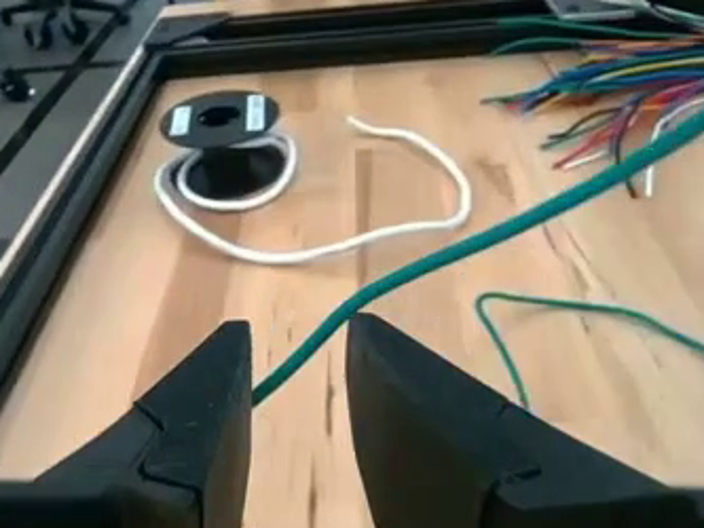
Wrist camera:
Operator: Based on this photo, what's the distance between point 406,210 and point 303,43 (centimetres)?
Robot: Looks like 20.1 centimetres.
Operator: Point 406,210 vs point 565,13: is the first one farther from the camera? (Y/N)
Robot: N
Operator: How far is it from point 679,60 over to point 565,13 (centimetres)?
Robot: That's roughly 8.1 centimetres.
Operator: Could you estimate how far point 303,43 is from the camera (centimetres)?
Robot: Around 48.9 centimetres.
